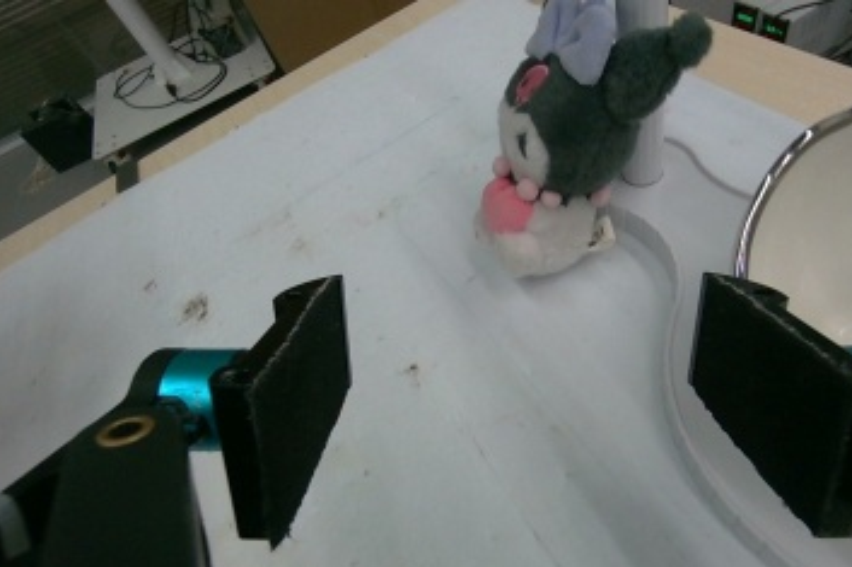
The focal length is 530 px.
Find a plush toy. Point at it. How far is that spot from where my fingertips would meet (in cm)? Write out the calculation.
Where the fingertips would meet: pixel (506, 319), depth ≈ 11.2 cm
Plush toy: pixel (592, 80), depth ≈ 19.1 cm
Forward = object depth − fingertip depth = 19.1 − 11.2 = 7.9 cm
Right of the fingertips ≈ 3.8 cm
Down from the fingertips ≈ -8.3 cm
Distance = √(forward² + right² + down²) = √(7.9² + 3.8² + (-8.3)²) = 12.1 cm
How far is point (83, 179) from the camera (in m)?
1.835
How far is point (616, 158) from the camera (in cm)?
21.4
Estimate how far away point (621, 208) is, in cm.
26.1
